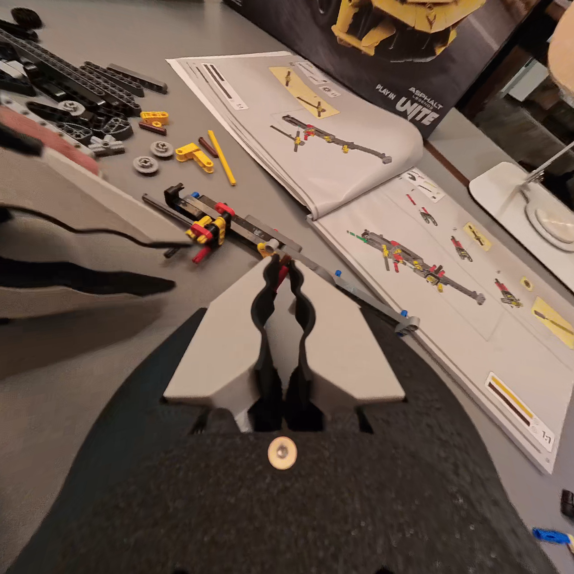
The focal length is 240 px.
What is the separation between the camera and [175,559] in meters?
0.037

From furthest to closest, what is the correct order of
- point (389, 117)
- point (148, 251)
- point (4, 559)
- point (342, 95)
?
point (342, 95)
point (389, 117)
point (148, 251)
point (4, 559)

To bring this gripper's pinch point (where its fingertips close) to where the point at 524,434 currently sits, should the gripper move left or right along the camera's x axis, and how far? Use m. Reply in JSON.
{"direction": "right", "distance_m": 0.184}

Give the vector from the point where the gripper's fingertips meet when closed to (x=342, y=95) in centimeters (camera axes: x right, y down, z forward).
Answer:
(7.7, -24.8, 17.9)

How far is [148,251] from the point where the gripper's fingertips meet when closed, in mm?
103

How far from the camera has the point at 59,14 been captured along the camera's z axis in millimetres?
261

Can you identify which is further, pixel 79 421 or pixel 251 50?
pixel 251 50

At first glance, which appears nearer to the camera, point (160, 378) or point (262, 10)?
point (160, 378)

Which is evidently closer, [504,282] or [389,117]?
[504,282]

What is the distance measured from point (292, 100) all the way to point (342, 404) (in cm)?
36.2

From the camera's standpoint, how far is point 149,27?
0.295 m

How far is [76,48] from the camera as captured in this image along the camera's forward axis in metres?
0.246

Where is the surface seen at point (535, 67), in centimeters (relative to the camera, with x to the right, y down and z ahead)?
(247.7, -218.8, 240.0)

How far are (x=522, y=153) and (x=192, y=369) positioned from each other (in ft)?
10.145

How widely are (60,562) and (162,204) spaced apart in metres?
0.194

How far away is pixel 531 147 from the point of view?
218.6cm

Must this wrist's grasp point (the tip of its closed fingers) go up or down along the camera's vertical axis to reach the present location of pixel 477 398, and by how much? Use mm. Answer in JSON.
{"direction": "down", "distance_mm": 102}

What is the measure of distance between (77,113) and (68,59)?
0.091 meters

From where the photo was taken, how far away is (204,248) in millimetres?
177

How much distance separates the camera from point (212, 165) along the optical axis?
0.216 m

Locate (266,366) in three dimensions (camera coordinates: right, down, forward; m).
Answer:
(-0.013, 0.053, 0.158)

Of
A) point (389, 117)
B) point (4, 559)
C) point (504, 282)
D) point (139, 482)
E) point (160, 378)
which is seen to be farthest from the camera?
point (389, 117)

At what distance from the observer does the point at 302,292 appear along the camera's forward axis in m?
0.104

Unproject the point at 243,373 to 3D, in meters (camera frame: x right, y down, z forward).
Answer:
(-0.013, 0.025, 0.070)

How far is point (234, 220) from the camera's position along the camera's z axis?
0.645 feet

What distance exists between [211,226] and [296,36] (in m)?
0.376

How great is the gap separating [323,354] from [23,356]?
6.49 inches
